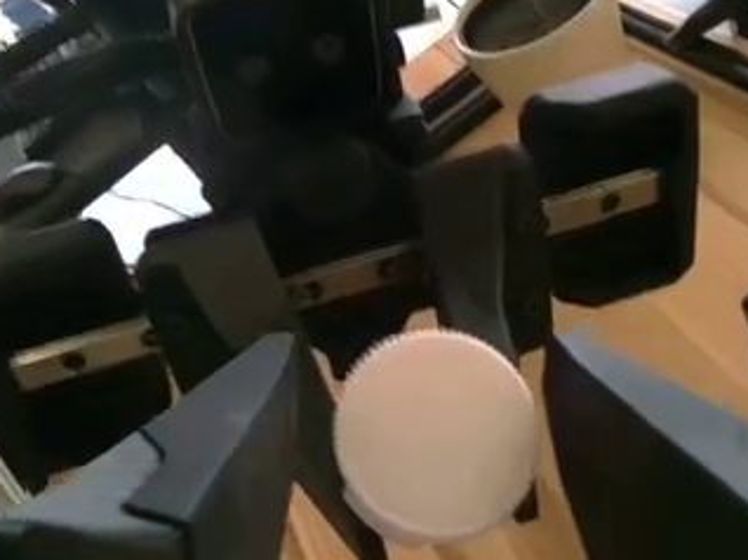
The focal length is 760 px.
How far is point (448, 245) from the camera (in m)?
0.169
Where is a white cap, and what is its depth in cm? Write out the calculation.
Location: (433, 436)
Opposite edges: (426, 329), (444, 545)
Size in the image = √((444 - 426)² + (545 - 329)²) = 217 px
Actual size ≈ 2.8 cm
Distance from the camera = focal length × actual size / size in the image = 760 × 2.8 / 217 = 9.8 cm
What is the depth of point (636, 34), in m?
0.731
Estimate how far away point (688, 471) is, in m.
0.070
